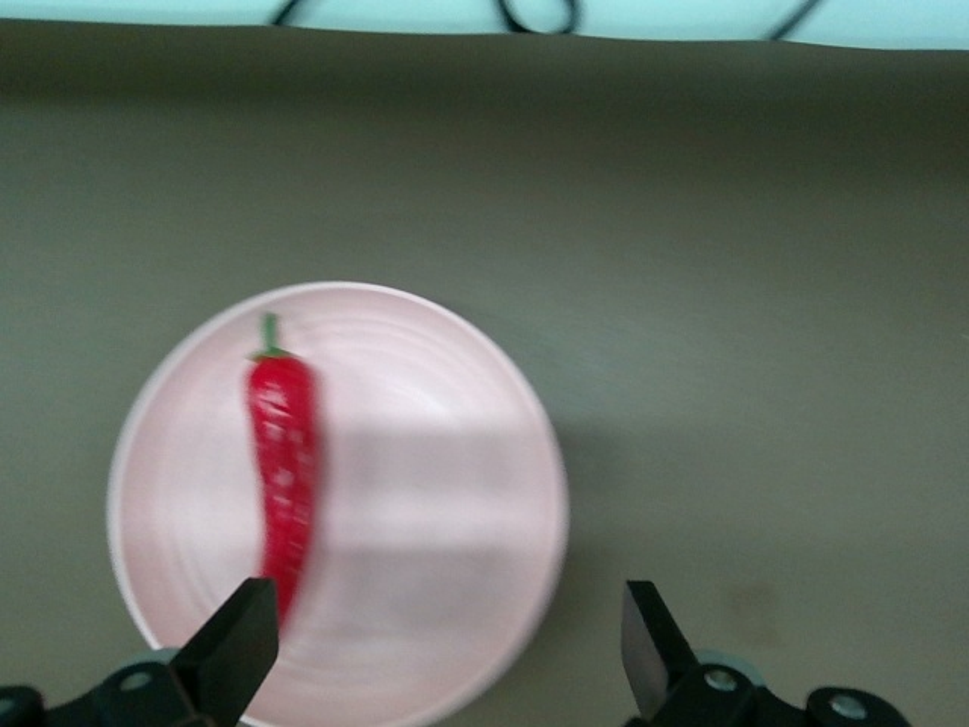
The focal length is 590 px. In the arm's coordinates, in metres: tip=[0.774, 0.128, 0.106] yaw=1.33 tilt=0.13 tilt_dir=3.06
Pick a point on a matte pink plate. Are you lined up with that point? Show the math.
Matte pink plate: at (453, 455)
Where the gripper would land: (473, 511)
Error right in the picture ~ -0.010 m
Error up in the picture ~ 0.026 m
Picture right, in the arm's axes = (cos(yaw), sin(yaw)) = (cos(1.33), sin(1.33)) = (0.238, 0.971)
Picture up, in the arm's axes = (-sin(yaw), cos(yaw)) = (-0.971, 0.238)
Move = error right * picture right + error up * picture up = -0.010 * (0.238, 0.971) + 0.026 * (-0.971, 0.238) = (-0.028, -0.004) m
Goal = tip + move = (0.774, 0.128) + (-0.028, -0.004) = (0.746, 0.124) m
Length of the move = sqrt((-0.028)**2 + (-0.004)**2) = 0.028 m
Lined up (within 0.02 m)? 0.028 >= 0.02, so no
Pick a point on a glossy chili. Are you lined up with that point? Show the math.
Glossy chili: at (283, 470)
Where the gripper would land: (473, 511)
Error right in the picture ~ -0.085 m
Error up in the picture ~ 0.022 m
Picture right, in the arm's axes = (cos(yaw), sin(yaw)) = (cos(1.33), sin(1.33)) = (0.238, 0.971)
Picture up, in the arm's axes = (-sin(yaw), cos(yaw)) = (-0.971, 0.238)
Move = error right * picture right + error up * picture up = -0.085 * (0.238, 0.971) + 0.022 * (-0.971, 0.238) = (-0.042, -0.077) m
Goal = tip + move = (0.774, 0.128) + (-0.042, -0.077) = (0.732, 0.051) m
Length of the move = sqrt((-0.042)**2 + (-0.077)**2) = 0.088 m
Lined up (within 0.02 m)? 0.088 >= 0.02, so no
